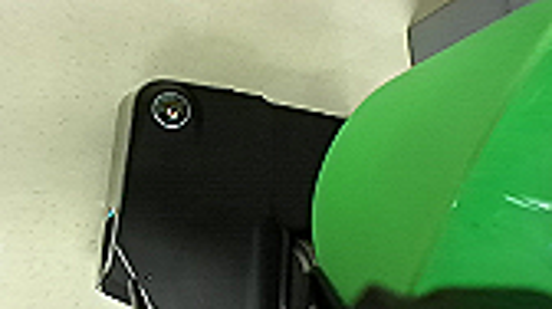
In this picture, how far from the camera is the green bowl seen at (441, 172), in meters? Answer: 0.095 meters
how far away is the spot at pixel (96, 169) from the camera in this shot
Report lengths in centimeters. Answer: 65.4 centimeters
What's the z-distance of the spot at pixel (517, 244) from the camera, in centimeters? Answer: 16.6 centimeters
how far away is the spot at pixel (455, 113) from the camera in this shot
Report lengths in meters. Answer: 0.100 meters
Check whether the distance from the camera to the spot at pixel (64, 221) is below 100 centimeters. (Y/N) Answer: Y
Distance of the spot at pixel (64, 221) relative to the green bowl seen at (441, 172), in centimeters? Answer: 73.4 centimeters
